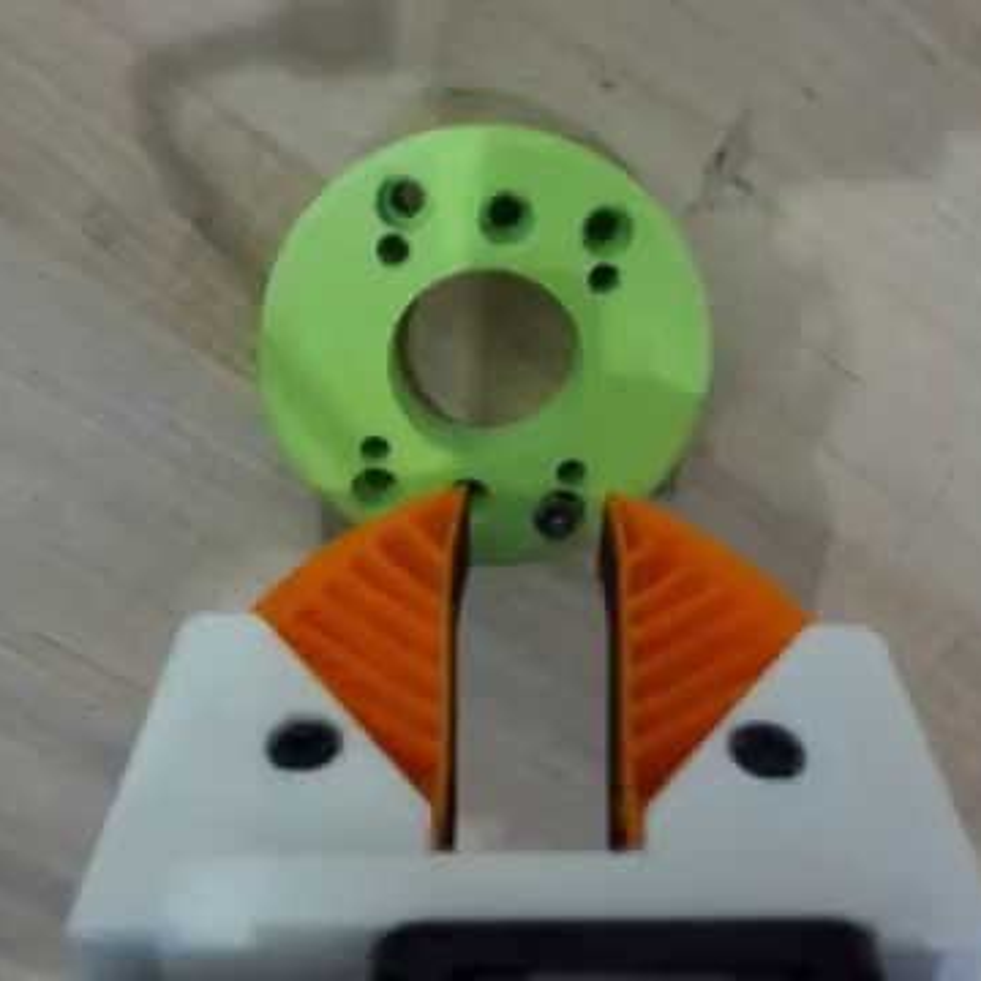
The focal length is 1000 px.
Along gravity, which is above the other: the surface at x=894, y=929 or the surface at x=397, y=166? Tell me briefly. The surface at x=894, y=929 is higher.
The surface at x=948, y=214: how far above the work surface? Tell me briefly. It's 0.0 inches up.
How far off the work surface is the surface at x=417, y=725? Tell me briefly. Its height is 4.3 inches.
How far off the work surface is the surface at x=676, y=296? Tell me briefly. Its height is 0.8 inches.
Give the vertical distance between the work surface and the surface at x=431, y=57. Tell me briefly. Its height is 0.0 inches.
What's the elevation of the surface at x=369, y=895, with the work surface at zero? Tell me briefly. Its height is 5.5 inches.
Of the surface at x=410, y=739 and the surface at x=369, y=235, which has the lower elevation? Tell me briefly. The surface at x=369, y=235 is lower.
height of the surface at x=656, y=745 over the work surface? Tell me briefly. Its height is 4.5 inches.
